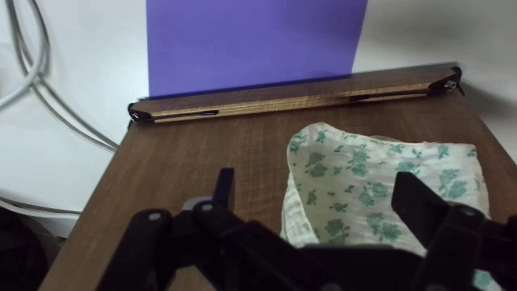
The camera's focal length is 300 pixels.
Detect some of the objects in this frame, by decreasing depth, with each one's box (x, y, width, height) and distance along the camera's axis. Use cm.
- white cable: [0, 200, 79, 20]; 49.4 cm
- white cable: [5, 0, 113, 152]; 39.8 cm
- white cable: [0, 0, 46, 107]; 39.6 cm
- purple sheet: [147, 0, 220, 98]; 37.1 cm
- wooden bar: [130, 66, 328, 57]; 32.6 cm
- white floral cloth: [280, 123, 209, 132]; 25.1 cm

